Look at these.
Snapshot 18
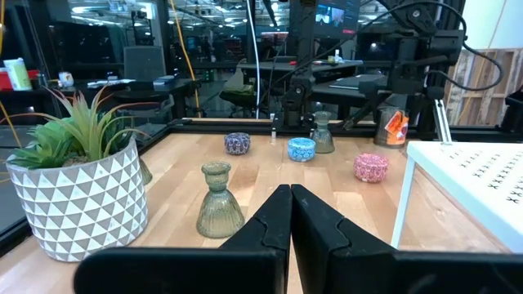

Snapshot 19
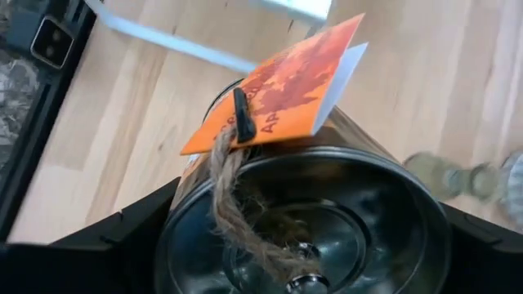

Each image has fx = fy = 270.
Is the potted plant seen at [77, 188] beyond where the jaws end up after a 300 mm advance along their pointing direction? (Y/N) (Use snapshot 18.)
N
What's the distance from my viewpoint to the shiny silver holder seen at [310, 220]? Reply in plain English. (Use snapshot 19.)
Somewhere near 75 mm.
